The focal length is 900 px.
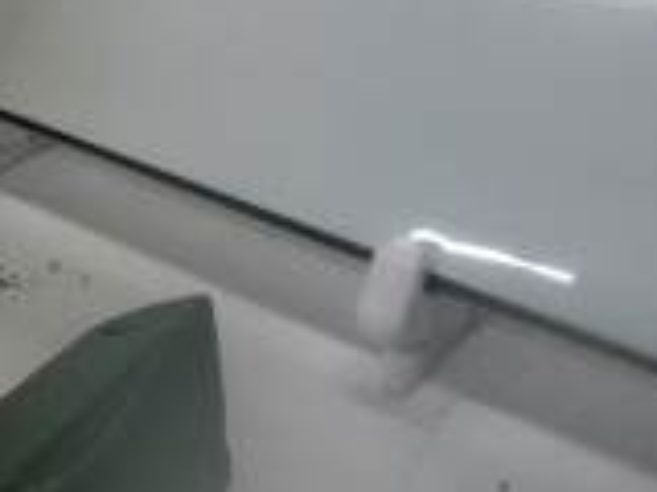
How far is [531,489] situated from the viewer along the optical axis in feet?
0.58

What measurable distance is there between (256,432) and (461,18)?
101 millimetres

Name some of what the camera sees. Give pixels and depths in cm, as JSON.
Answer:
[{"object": "white clip", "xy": [396, 293], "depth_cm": 18.9}]

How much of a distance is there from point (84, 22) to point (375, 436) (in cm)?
14.2

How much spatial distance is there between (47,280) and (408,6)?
127mm

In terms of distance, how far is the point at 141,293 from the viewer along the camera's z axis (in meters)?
0.25

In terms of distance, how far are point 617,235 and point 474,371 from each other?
2.13 inches

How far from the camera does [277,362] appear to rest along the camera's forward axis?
22.0 cm

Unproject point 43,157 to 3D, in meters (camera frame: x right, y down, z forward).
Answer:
(-0.087, -0.028, 0.313)

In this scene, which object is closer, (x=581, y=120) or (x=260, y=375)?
(x=581, y=120)

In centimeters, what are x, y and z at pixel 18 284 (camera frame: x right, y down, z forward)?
(-8.0, 1.1, 26.3)

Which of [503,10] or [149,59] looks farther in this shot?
[149,59]

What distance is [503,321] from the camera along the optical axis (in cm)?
21.4

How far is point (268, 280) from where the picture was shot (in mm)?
243

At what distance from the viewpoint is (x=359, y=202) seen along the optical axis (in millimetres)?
203

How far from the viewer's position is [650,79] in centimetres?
16.4

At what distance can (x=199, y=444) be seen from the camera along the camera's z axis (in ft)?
0.30

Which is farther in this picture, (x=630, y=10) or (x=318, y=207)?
(x=318, y=207)
